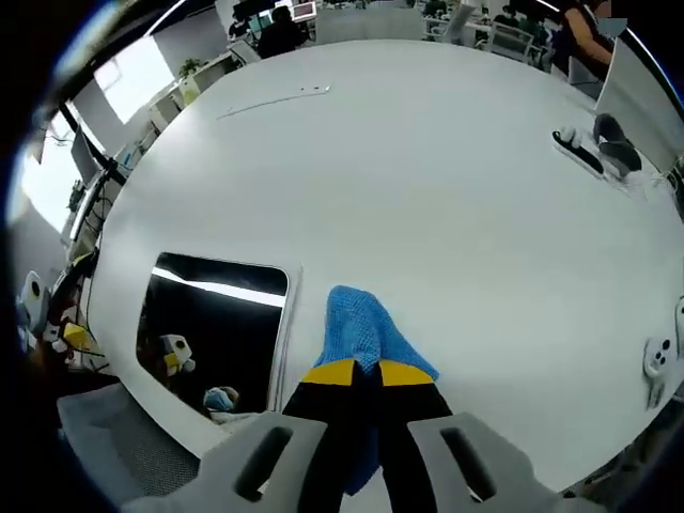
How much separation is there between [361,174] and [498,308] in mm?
185

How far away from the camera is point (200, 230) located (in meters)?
0.232

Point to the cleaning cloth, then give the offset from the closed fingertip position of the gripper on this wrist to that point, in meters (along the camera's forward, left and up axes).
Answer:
(358,327), offset (-0.010, 0.009, 0.019)

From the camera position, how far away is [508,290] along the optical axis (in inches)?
6.24

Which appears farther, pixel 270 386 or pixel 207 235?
pixel 207 235

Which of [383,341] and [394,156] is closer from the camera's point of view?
[383,341]

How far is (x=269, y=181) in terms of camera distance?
0.243 metres

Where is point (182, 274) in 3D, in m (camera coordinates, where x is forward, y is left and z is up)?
(0.206, 0.199, -0.016)

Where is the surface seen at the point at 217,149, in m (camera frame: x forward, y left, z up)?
(0.306, 0.238, 0.195)

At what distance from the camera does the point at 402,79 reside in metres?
0.324

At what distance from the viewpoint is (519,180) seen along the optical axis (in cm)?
20.1

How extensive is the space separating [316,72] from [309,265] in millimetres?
497

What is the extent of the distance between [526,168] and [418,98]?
7.90 inches

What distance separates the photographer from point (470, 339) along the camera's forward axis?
0.490 ft

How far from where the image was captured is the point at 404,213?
20.0cm

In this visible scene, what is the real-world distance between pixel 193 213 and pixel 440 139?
339 mm

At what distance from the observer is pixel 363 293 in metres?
0.131

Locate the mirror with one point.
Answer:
(214, 327)

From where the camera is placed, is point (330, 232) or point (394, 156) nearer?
point (330, 232)
